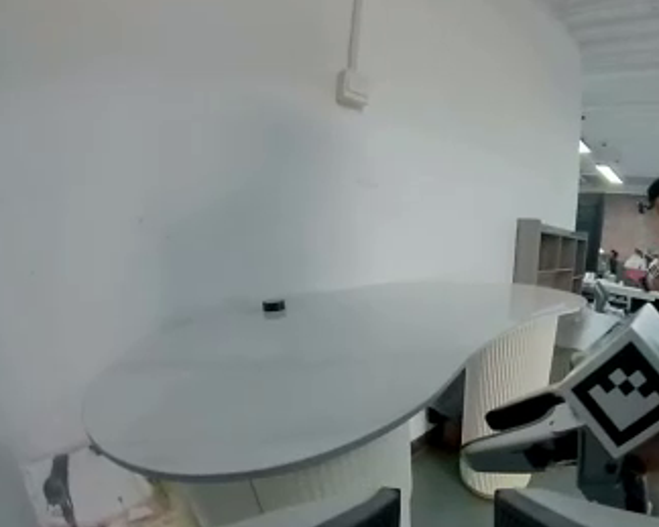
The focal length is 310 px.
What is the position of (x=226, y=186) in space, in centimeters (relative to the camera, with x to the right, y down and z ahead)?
(-23.9, -17.9, 76.5)

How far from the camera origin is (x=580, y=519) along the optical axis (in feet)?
0.146

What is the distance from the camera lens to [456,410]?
999 mm

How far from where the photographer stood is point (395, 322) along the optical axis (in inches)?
21.65

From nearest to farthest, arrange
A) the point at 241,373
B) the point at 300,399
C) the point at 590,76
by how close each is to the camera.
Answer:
the point at 300,399 < the point at 241,373 < the point at 590,76

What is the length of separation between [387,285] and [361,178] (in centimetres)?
33.4

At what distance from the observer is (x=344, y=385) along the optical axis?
32.3cm

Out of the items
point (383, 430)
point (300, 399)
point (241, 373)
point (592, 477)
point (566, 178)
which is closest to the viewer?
point (592, 477)

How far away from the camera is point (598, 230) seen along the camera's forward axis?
6.919 ft

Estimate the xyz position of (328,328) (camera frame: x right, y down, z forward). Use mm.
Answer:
(-5, 112, 549)

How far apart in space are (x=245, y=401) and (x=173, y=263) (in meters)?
0.493

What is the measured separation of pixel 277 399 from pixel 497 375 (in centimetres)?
73.7

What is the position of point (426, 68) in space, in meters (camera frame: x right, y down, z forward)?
(0.290, -0.727, 1.052)

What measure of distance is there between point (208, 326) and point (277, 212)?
32.8 cm

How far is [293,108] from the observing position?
831mm

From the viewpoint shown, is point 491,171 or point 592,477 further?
point 491,171

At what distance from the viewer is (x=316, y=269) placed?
0.882 meters

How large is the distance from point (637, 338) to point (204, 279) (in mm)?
782

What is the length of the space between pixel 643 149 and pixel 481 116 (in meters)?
5.618

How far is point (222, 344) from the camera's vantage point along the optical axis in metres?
0.512

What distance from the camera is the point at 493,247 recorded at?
4.380 feet

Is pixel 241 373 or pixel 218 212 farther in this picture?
pixel 218 212

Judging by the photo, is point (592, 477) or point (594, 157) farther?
point (594, 157)
